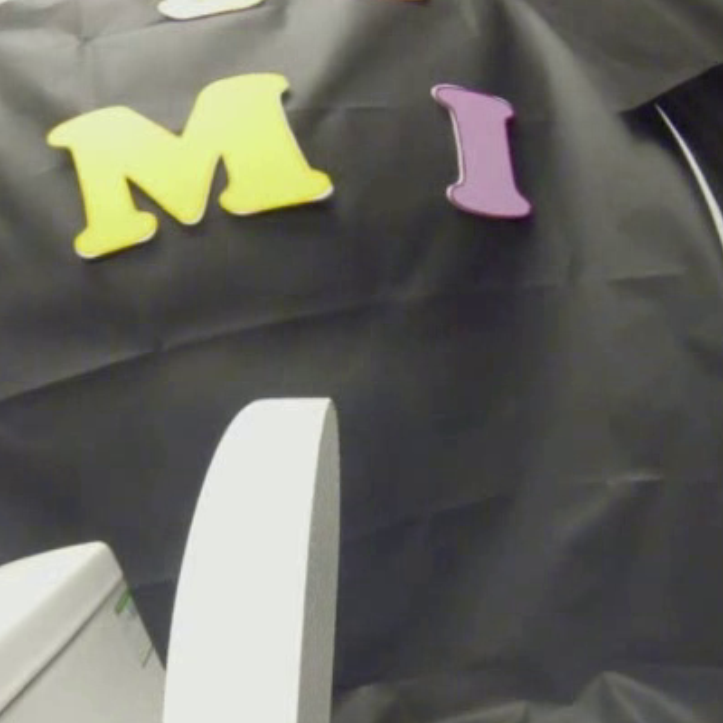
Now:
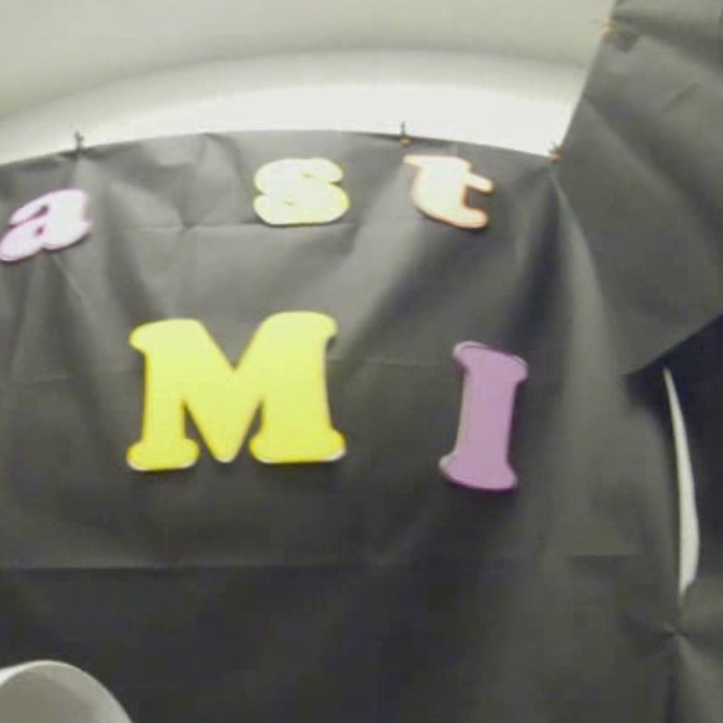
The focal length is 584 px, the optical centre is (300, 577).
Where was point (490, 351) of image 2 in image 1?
[469, 92]
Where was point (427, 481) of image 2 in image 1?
[434, 212]
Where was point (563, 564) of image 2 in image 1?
[604, 288]
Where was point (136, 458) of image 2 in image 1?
[85, 246]
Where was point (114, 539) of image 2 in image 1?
[83, 342]
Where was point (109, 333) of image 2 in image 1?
[20, 143]
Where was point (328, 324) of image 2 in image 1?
[277, 80]
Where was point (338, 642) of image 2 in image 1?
[374, 402]
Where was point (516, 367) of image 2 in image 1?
[500, 106]
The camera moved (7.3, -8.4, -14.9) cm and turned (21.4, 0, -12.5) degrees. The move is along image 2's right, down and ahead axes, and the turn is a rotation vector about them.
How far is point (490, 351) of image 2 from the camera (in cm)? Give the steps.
Match in image 1: (469, 92)
Lens distortion: too large to triangulate
Estimated depth ≈ 100.4 cm
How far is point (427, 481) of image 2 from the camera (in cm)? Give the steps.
Match in image 1: (434, 212)
Lens distortion: too large to triangulate
Estimated depth ≈ 103.3 cm
